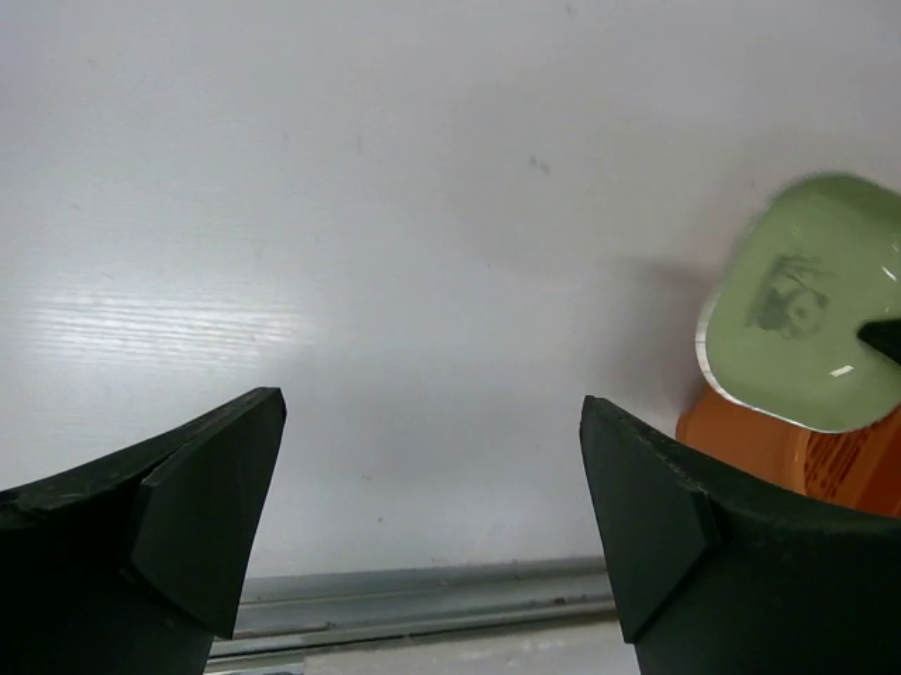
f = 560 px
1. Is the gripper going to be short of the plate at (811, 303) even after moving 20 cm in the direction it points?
No.
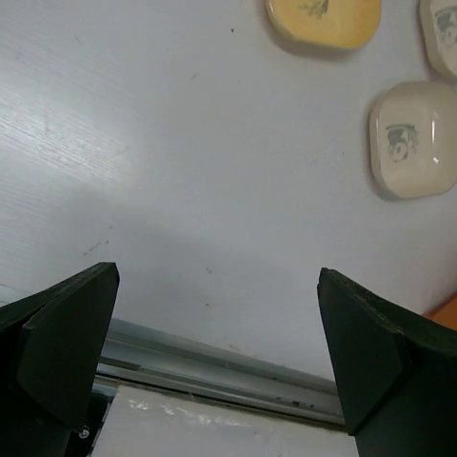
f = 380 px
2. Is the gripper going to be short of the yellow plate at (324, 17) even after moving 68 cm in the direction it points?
No.
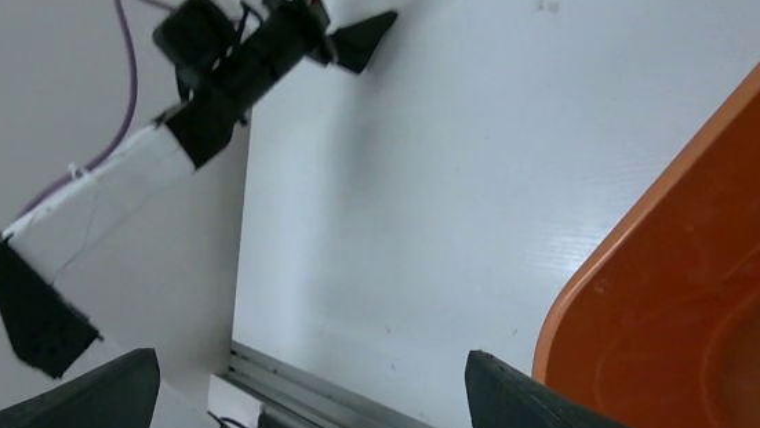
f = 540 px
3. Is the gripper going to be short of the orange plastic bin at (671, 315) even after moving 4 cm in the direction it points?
Yes.
